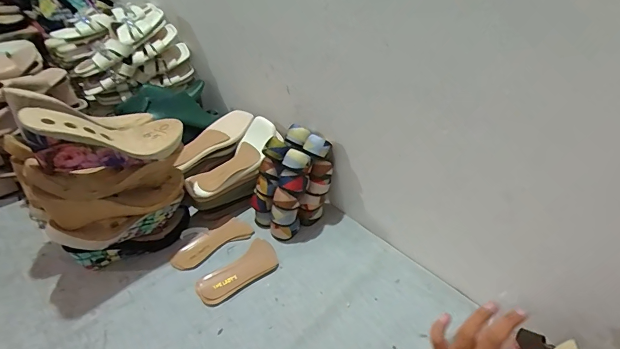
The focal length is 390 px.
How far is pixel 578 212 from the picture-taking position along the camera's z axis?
1.850 feet

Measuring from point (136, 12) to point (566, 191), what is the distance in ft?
3.26

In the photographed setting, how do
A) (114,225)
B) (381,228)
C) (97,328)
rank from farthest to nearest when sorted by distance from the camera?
1. (381,228)
2. (114,225)
3. (97,328)

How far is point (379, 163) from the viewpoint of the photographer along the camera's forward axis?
2.516 feet

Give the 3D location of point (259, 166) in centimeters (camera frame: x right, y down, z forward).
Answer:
(-10.7, -1.8, 83.3)

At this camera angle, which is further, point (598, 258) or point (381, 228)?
point (381, 228)

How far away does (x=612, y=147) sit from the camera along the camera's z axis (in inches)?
20.53

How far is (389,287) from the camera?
2.370 ft

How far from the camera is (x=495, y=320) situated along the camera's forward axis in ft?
1.26

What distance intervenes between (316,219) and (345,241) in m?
0.08

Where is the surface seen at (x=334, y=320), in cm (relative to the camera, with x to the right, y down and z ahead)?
(4.3, 24.9, 67.3)

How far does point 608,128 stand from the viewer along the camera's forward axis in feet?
1.71

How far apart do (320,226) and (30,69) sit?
0.71 metres

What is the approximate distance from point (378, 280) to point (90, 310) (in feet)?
1.65

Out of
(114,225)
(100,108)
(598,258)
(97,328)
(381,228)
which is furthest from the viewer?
(100,108)

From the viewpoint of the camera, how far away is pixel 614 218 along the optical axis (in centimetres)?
53.7

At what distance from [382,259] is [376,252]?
2.2cm

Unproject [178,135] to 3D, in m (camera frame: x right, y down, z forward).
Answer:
(-0.232, -0.069, 0.696)

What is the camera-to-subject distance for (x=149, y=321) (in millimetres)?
660

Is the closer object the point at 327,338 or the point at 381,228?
the point at 327,338

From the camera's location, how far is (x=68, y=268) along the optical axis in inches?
28.73

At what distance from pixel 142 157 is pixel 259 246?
0.28m

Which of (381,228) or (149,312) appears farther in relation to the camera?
(381,228)
